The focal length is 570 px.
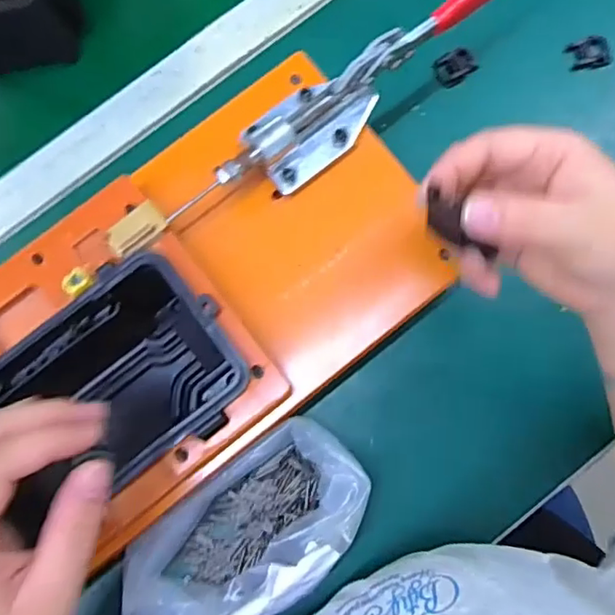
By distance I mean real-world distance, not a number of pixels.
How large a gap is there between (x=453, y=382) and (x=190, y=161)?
0.241m

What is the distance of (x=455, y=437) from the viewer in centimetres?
41.5

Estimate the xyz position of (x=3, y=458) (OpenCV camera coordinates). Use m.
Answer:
(-0.120, 0.060, 0.230)

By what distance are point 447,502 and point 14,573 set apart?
28.1 cm

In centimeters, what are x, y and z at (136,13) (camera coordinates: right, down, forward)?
(-16.8, -29.0, 57.5)

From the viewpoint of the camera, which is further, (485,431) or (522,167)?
(485,431)

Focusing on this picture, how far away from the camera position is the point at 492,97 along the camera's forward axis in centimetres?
45.1

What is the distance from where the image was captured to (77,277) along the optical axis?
12.55 inches

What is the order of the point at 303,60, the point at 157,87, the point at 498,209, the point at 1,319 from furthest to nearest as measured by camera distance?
the point at 157,87, the point at 303,60, the point at 1,319, the point at 498,209

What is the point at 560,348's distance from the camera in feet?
1.324

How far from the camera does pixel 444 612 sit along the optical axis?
0.937 feet

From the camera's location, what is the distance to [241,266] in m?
0.393

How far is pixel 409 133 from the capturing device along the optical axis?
0.448 meters

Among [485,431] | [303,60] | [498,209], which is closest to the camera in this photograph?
[498,209]

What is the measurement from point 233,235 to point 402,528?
23.5 centimetres

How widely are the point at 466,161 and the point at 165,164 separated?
194mm

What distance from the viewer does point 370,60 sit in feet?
1.078

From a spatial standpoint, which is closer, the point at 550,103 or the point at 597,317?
the point at 597,317

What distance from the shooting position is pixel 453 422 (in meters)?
0.417

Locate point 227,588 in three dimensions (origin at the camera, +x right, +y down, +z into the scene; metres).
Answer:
(-0.053, 0.186, 0.380)

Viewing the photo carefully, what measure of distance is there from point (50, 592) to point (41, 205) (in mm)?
313

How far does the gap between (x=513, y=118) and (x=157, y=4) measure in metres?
0.372

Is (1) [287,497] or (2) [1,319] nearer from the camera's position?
(2) [1,319]
